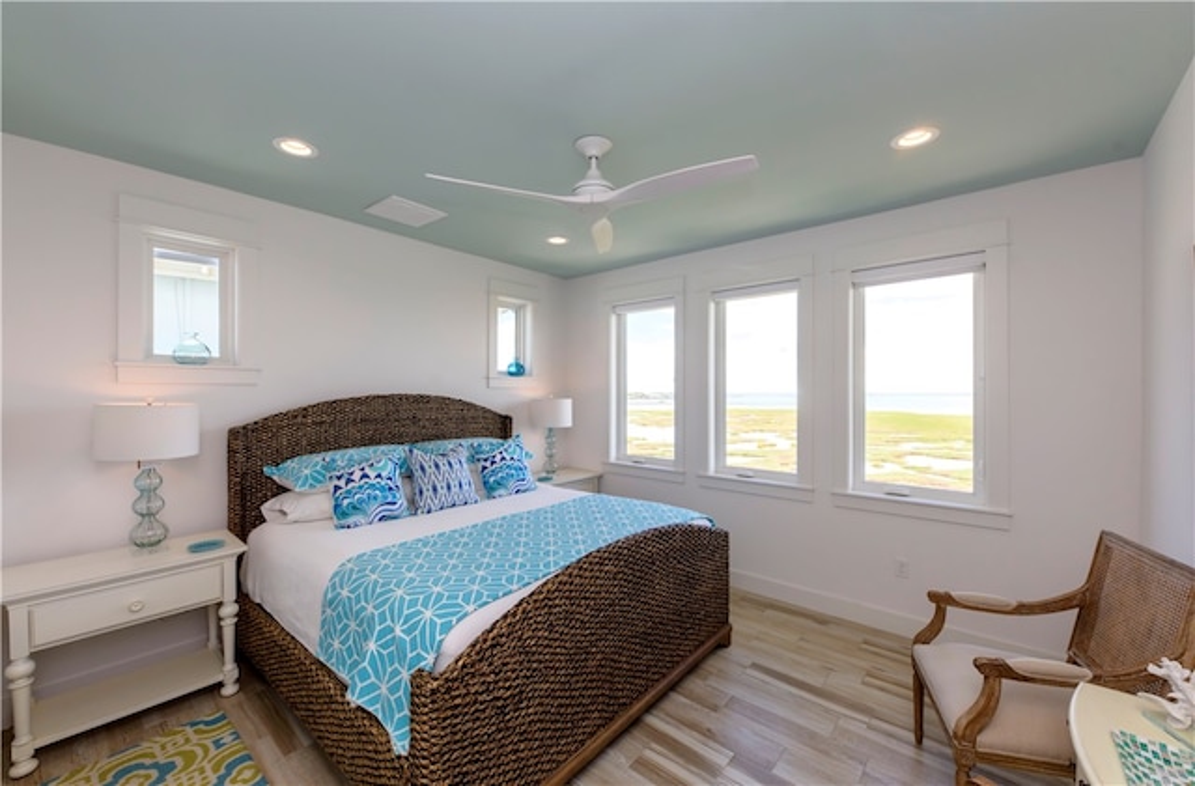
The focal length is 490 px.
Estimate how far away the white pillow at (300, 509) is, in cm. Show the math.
Edges: (260, 508), (331, 506)
True size ≈ 38.4 cm
Size in pixels = √((331 − 260)² + (508 − 506)²) = 71 px
Distance from the camera = focal length × true size / size in pixels = 490 × 38.4 / 71 = 265.0 cm
